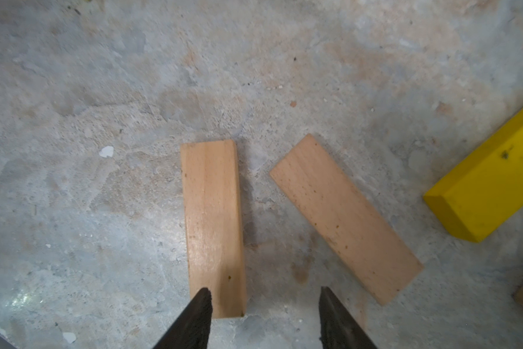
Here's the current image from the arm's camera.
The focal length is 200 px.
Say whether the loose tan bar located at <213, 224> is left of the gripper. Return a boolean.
True
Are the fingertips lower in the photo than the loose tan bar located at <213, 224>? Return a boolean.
True.
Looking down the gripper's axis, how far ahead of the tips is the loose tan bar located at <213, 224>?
That'd be 0.9 inches.
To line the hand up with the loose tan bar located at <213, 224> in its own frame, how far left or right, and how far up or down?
It's 1.1 inches left and 0.8 inches up.
